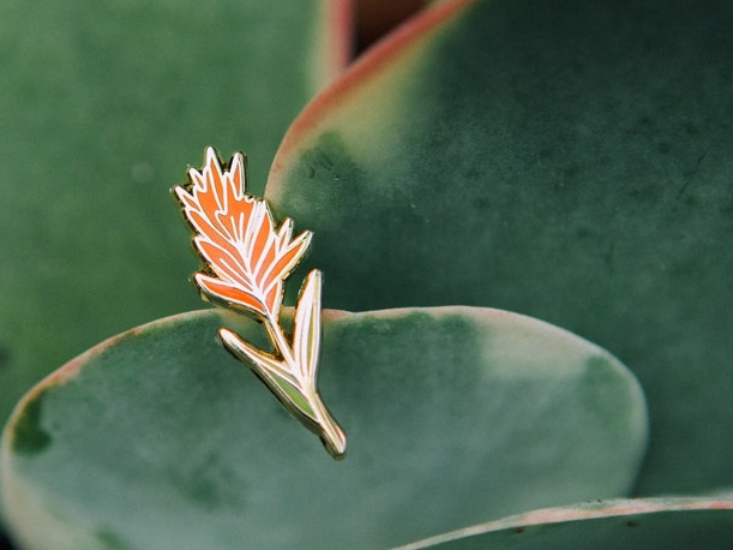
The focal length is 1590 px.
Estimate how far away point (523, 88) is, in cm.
15.1
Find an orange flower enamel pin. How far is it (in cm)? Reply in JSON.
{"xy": [258, 286], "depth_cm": 15.2}
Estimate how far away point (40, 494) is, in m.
0.158
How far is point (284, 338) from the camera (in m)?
0.150
